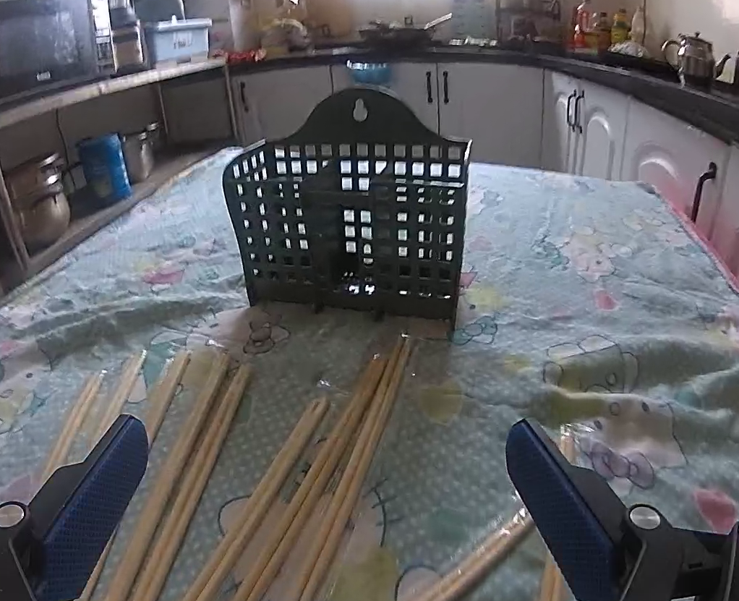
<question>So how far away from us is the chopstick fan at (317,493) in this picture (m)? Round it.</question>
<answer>0.20</answer>
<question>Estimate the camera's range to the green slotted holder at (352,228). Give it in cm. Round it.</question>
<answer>32</answer>
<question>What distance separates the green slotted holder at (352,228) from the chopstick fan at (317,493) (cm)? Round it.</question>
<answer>19</answer>
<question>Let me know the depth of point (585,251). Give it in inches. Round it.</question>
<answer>16</answer>
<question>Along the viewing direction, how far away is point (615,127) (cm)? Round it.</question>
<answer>87</answer>
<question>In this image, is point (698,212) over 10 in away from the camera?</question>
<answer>Yep</answer>
